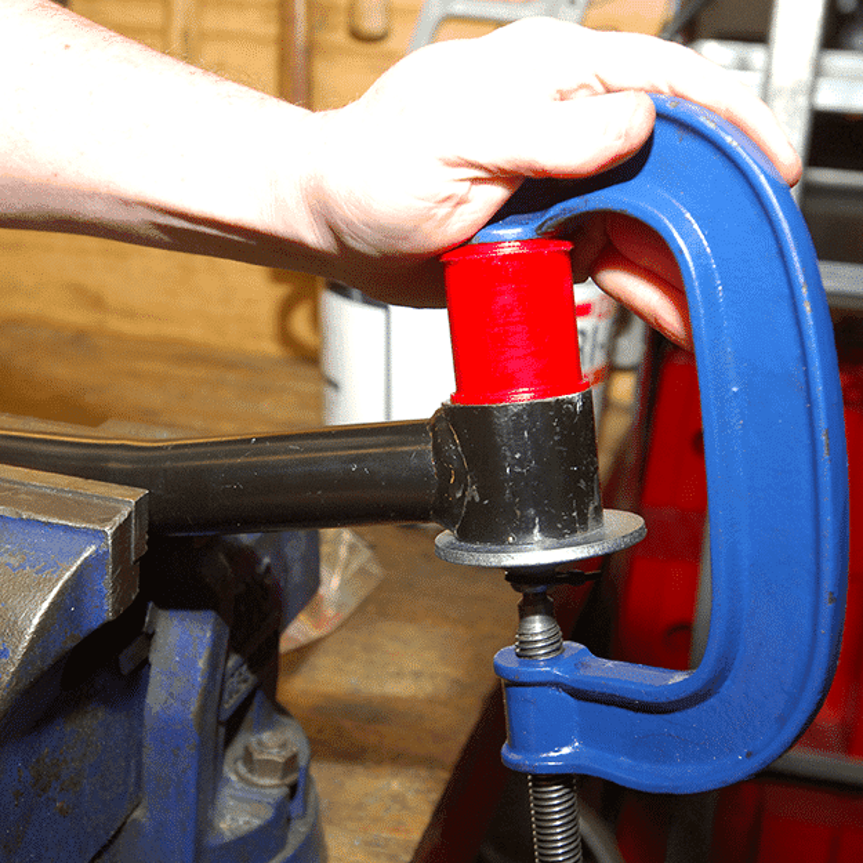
the metal washer span (m) = 0.07
the cylindrical red object - width (m) = 0.04
real distance the metal washer at pixel (546,551) to the blue c-clamp at pixel (740,466) (m) = 0.07
width of the blue c-clamp (m) = 0.14
